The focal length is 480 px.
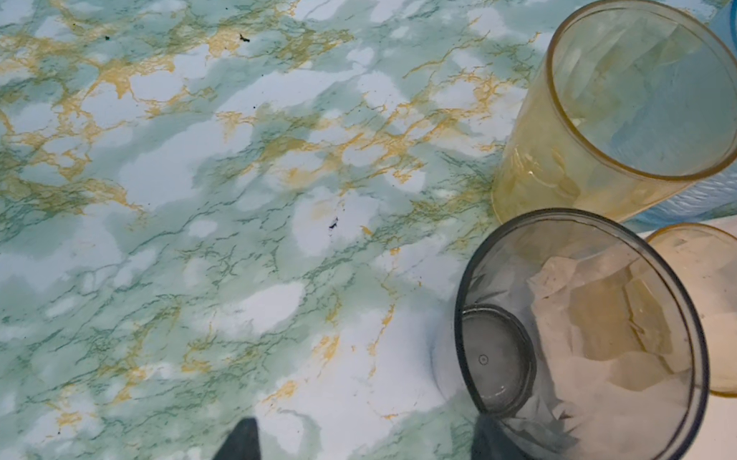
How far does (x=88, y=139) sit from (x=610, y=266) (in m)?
0.330

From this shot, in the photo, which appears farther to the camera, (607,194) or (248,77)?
(248,77)

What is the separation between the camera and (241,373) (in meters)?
0.294

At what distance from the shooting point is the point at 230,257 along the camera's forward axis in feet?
1.022

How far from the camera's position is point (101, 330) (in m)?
0.297

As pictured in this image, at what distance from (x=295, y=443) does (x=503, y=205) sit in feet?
0.577

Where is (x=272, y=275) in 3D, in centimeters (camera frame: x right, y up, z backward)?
(-6.0, -2.4, -31.0)

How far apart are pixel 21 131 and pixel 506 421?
0.362 metres

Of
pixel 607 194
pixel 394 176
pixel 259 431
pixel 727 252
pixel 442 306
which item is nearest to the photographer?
pixel 607 194

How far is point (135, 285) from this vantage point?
0.305 m

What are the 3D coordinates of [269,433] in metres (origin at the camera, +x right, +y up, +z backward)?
(-0.055, -0.105, -0.286)

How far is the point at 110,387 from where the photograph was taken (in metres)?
0.289

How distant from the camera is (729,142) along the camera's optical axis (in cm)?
19.2

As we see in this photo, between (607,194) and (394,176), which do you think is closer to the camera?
(607,194)

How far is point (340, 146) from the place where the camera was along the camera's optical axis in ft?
1.095

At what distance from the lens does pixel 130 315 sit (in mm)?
300

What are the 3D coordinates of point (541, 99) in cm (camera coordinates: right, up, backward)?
(7.3, 5.2, -19.8)

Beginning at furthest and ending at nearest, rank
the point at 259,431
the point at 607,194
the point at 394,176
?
the point at 394,176 → the point at 259,431 → the point at 607,194

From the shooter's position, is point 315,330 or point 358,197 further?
point 358,197

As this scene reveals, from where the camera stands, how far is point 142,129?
0.333 meters

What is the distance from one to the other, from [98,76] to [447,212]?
10.65 inches

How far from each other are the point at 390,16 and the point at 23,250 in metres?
0.298

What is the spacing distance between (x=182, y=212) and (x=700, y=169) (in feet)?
0.932
